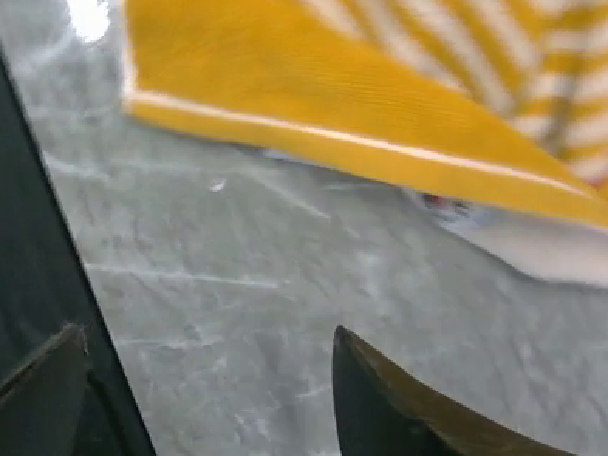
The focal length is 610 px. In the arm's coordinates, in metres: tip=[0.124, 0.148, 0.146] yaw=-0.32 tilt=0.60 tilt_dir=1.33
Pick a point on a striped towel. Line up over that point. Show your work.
Striped towel: pixel (498, 57)
Where the gripper would land: (235, 224)
Offset right in the image ≈ 0.103 m
Offset up in the image ≈ 0.072 m
Image right, in the arm's axes = (cos(yaw), sin(yaw)) = (cos(-0.32), sin(-0.32)) = (0.949, -0.315)
Image up, in the arm's axes = (-sin(yaw), cos(yaw)) = (0.315, 0.949)
Move = offset right · image right + offset up · image up = 0.103 · (0.949, -0.315) + 0.072 · (0.315, 0.949) = (0.120, 0.036) m
Goal = tip + move = (0.124, 0.148) + (0.120, 0.036) = (0.244, 0.184) m
Length of the move = √(0.120² + 0.036²) = 0.125 m
Lined up already (within 0.02 m)? 0.125 ≥ 0.02, so no
